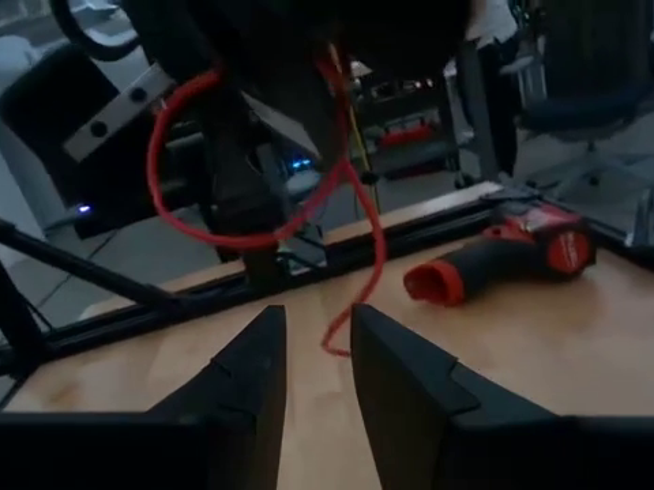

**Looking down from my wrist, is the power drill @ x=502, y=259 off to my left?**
No

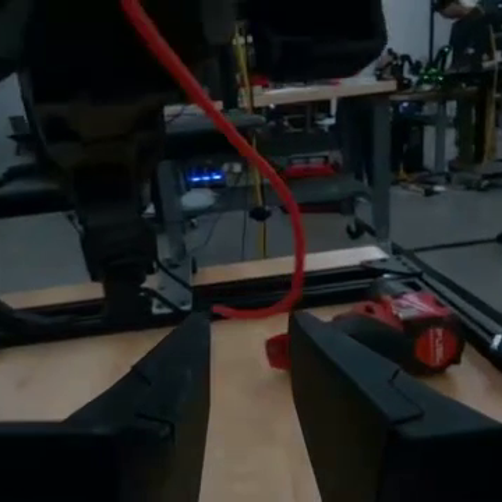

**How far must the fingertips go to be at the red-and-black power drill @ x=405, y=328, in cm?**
34.6

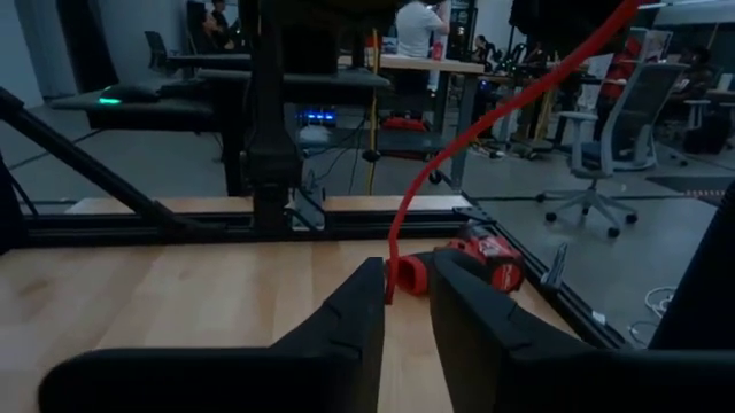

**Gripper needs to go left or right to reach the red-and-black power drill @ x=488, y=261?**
right

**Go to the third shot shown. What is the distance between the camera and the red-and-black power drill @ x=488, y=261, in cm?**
46.5

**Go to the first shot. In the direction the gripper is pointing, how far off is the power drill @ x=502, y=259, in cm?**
30.6

